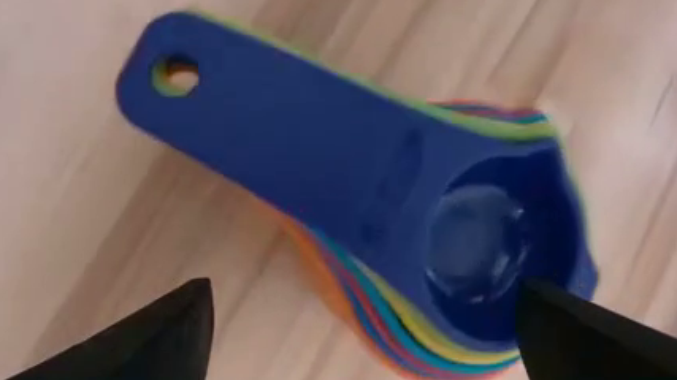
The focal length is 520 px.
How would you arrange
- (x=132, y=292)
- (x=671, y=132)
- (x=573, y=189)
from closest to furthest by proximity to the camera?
1. (x=573, y=189)
2. (x=132, y=292)
3. (x=671, y=132)

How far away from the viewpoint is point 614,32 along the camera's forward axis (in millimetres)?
243

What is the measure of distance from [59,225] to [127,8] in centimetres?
7.3

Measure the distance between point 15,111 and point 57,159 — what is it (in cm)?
1.8

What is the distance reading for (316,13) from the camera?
0.19 m

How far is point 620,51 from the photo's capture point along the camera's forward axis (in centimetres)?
24.5

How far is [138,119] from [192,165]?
6.3 centimetres

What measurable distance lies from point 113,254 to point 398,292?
0.10 meters

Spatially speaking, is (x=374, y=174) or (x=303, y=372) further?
(x=303, y=372)

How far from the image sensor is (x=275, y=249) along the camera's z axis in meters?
0.19

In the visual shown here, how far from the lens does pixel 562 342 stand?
88 mm

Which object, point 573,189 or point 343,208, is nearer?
point 343,208

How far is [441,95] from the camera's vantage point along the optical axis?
0.689 feet

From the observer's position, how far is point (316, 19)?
0.621 feet

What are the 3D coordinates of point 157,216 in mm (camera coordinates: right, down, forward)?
(-61, 9, 171)

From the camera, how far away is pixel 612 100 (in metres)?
0.24

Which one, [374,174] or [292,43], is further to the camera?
[292,43]

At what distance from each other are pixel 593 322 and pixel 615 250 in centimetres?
19.0

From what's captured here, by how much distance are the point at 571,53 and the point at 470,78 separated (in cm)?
5.6

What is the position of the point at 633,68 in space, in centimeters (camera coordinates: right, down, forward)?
(13.9, -5.7, 24.8)

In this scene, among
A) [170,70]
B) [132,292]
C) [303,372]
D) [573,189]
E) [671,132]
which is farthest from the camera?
[671,132]

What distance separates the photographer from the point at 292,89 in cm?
11.7

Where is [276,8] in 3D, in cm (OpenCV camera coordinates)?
(-2.2, -6.4, 18.4)
